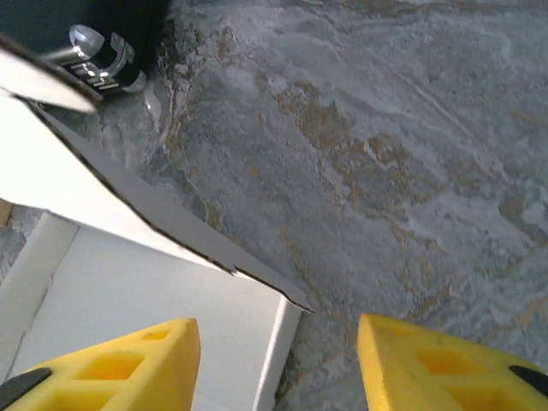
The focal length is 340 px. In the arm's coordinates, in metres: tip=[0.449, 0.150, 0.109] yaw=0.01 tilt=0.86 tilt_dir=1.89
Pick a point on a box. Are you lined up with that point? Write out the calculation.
Box: pixel (116, 261)
Going straight down, the gripper lands at: (338, 332)
Error right in the picture: about -0.157 m
Error up in the picture: about 0.051 m
Picture right, in the arm's axes = (cos(yaw), sin(yaw)) = (cos(0.01), sin(0.01)) = (1.000, 0.010)
Picture up, in the arm's axes = (-sin(yaw), cos(yaw)) = (-0.010, 1.000)
Move = error right * picture right + error up * picture up = -0.157 * (1.000, 0.010) + 0.051 * (-0.010, 1.000) = (-0.158, 0.049) m
New position = tip + move = (0.449, 0.150) + (-0.158, 0.049) = (0.291, 0.199) m
Distance to move = sqrt((-0.158)^2 + 0.049^2) = 0.165 m
Lined up (within 0.02 m)? 0.165 >= 0.02, so no
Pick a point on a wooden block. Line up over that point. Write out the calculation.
Wooden block: pixel (4, 210)
Going straight down, the gripper lands at: (338, 332)
Error right in the picture: about -0.292 m
Error up in the picture: about 0.109 m
Picture right, in the arm's axes = (cos(yaw), sin(yaw)) = (cos(0.01), sin(0.01)) = (1.000, 0.010)
Picture up, in the arm's axes = (-sin(yaw), cos(yaw)) = (-0.010, 1.000)
Move = error right * picture right + error up * picture up = -0.292 * (1.000, 0.010) + 0.109 * (-0.010, 1.000) = (-0.293, 0.106) m
New position = tip + move = (0.449, 0.150) + (-0.293, 0.106) = (0.156, 0.256) m
Distance to move = sqrt((-0.293)^2 + 0.106^2) = 0.312 m
Lined up before the move (within 0.02 m)? 0.312 >= 0.02, so no
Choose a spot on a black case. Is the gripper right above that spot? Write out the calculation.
Black case: pixel (104, 40)
Going straight down, the gripper lands at: (338, 332)
Error right in the picture: about -0.138 m
Error up in the picture: about 0.195 m
Picture right, in the arm's axes = (cos(yaw), sin(yaw)) = (cos(0.01), sin(0.01)) = (1.000, 0.010)
Picture up, in the arm's axes = (-sin(yaw), cos(yaw)) = (-0.010, 1.000)
Move = error right * picture right + error up * picture up = -0.138 * (1.000, 0.010) + 0.195 * (-0.010, 1.000) = (-0.140, 0.194) m
New position = tip + move = (0.449, 0.150) + (-0.140, 0.194) = (0.309, 0.344) m
Distance to move = sqrt((-0.140)^2 + 0.194^2) = 0.239 m
Lined up (within 0.02 m)? 0.239 >= 0.02, so no
